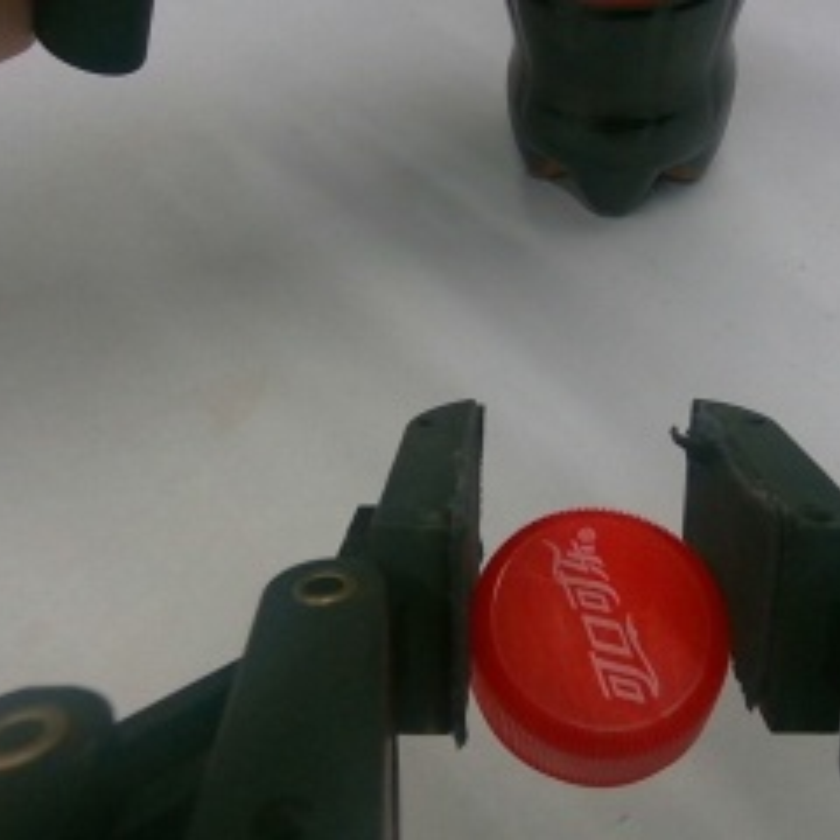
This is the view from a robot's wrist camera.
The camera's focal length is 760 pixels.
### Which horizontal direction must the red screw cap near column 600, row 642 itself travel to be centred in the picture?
left

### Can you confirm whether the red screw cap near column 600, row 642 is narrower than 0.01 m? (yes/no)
no

